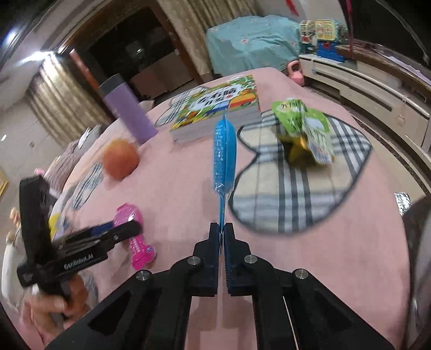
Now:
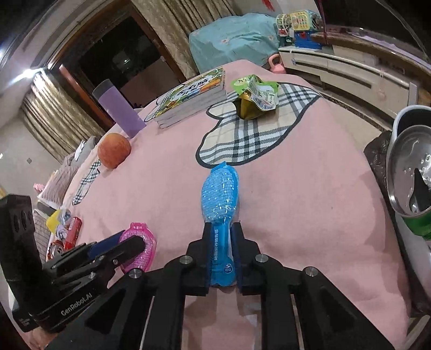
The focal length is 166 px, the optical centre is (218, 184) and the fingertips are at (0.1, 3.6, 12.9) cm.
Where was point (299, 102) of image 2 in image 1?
[354, 155]
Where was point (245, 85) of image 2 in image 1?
[291, 114]
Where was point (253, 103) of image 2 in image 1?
[309, 152]
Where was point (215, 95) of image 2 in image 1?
[248, 114]
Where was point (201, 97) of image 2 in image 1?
[231, 114]
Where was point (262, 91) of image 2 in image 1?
[312, 127]
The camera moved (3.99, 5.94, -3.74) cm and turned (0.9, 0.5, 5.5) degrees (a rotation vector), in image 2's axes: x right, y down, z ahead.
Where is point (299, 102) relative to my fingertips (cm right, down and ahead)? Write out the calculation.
Same point in image 1: (354, 155)
Lens distortion: too large to triangulate
Depth by eye ≈ 17.1 cm
Right of the camera ≈ 10.1 cm
Down from the camera ≈ -10.2 cm
Offset = (right, down, depth) − fingertips = (10.1, -10.2, 17.1) − (0.1, 3.6, 12.9) = (10.0, -13.8, 4.2) cm
Between the fingers? no
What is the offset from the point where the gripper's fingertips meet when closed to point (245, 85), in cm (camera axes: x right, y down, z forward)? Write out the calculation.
Same point in image 1: (291, 114)
Lens distortion: too large to triangulate
Depth by eye ≈ 22.2 cm
Right of the camera ≈ 4.1 cm
Down from the camera ≈ -15.4 cm
Offset = (right, down, depth) − fingertips = (4.1, -15.4, 22.2) − (0.1, 3.6, 12.9) = (4.0, -19.0, 9.3) cm
Between the fingers? no
